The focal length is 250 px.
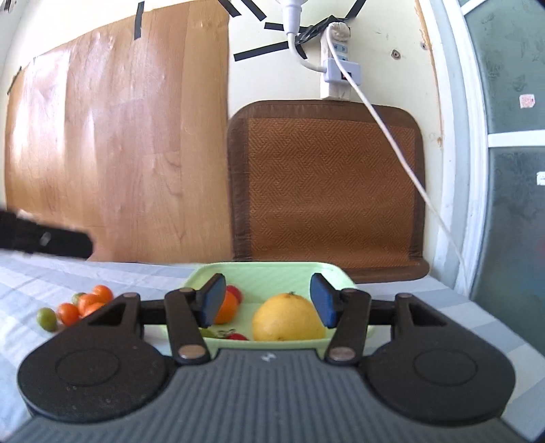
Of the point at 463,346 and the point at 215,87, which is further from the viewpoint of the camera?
the point at 215,87

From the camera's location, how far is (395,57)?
15.91 inches

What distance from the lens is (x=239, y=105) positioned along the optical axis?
0.433 metres

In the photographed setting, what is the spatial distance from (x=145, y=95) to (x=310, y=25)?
36.3 centimetres

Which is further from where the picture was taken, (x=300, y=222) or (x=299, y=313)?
(x=300, y=222)

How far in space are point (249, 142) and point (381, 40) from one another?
36.9 cm

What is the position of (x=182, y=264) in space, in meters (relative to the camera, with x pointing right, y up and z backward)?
(-0.169, -0.091, -0.488)

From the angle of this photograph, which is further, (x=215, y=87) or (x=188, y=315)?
(x=215, y=87)

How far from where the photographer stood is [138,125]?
441 mm

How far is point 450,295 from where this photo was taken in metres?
0.290

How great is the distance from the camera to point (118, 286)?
0.348 m

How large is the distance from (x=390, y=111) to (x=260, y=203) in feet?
0.988

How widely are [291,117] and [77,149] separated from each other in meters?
0.481

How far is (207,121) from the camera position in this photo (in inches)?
17.15

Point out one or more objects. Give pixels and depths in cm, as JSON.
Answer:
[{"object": "wood panel", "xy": [116, 136], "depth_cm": 44.6}, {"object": "green tray", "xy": [269, 268], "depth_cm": 31.8}]

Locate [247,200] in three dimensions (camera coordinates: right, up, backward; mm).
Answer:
(-34, 32, -445)

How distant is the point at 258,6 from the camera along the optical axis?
394 millimetres

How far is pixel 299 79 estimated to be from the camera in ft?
1.379
